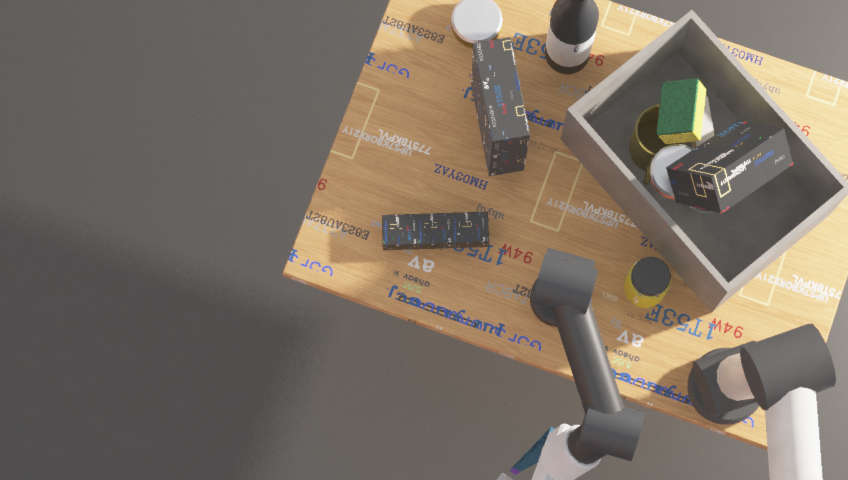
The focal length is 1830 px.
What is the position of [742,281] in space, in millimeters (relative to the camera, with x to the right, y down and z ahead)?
(495, 64, 2844)

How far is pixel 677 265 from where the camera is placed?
2.955m

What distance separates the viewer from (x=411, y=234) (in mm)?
2971

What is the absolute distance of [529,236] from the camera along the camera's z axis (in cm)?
300.6

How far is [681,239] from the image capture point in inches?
111.36

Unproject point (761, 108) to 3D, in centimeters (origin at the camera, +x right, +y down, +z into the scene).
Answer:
(53.8, -21.0, 291.9)

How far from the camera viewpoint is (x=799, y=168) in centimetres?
295.7

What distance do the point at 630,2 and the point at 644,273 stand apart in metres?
1.144

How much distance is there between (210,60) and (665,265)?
1346 millimetres

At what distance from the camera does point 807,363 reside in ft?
8.011

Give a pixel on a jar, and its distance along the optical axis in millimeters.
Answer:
(647,282), 2886 millimeters

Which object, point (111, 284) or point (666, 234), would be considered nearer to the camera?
point (666, 234)

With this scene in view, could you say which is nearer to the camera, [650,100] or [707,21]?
[650,100]

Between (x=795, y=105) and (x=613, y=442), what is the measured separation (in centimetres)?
86.2

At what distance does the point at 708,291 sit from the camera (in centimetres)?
290.1

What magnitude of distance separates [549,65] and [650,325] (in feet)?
1.541

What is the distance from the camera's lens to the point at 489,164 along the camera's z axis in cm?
296.7

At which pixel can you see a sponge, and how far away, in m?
[681,111], 2.871 m
